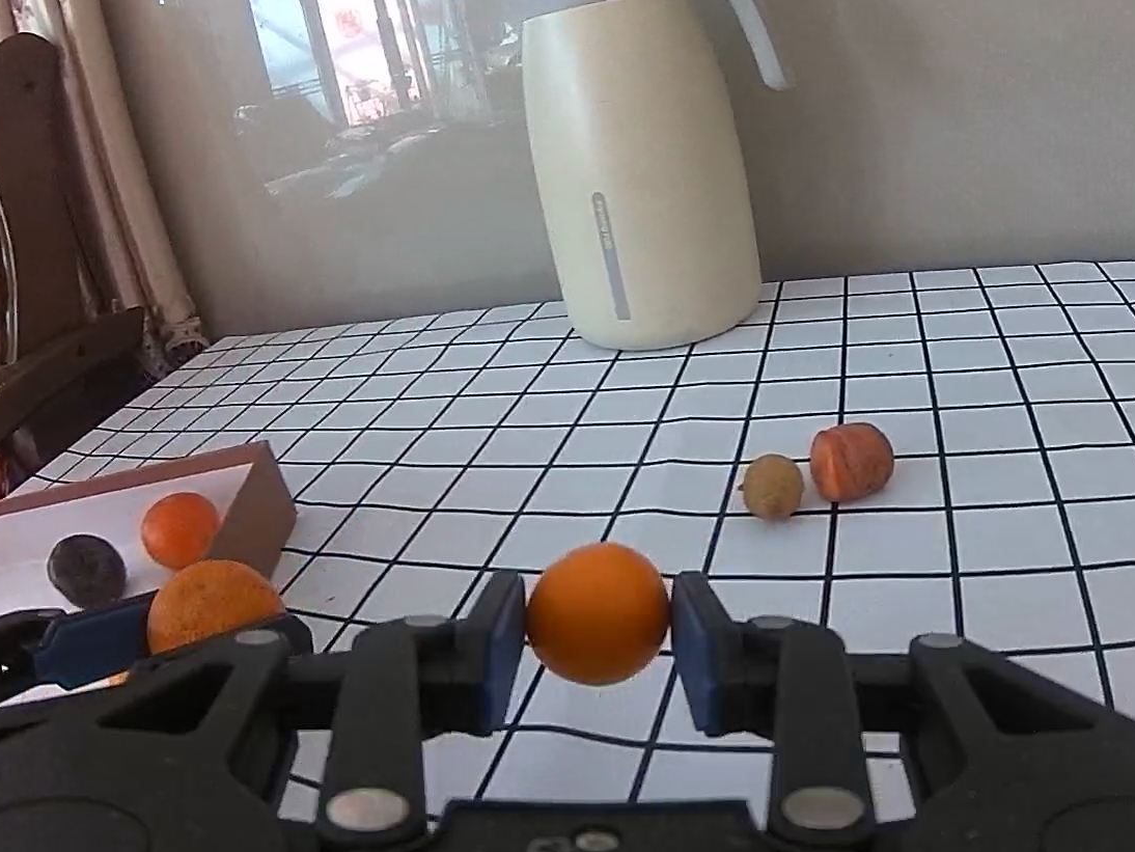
- If something struck the tan fruit at (773, 488) on its left as seen in the photo, would the tan fruit at (773, 488) move toward the edge or the middle of the frame?
- The edge
- When the orange ball is pulled away from the tan fruit at (773, 488), which side of the orange ball goes last, left or right?
- Right
- Working up from the photo's lower edge, would the reddish fruit at (853, 462) be met sooner than the orange ball?
- No
- Left or right: which direction should I push the box at (260, 505) to close its gap with the photo's centre line?
- Right
- To increase the gap between the orange ball and the reddish fruit at (853, 462) by moving only the orange ball, do I sweep it left or right in the image?
- Left
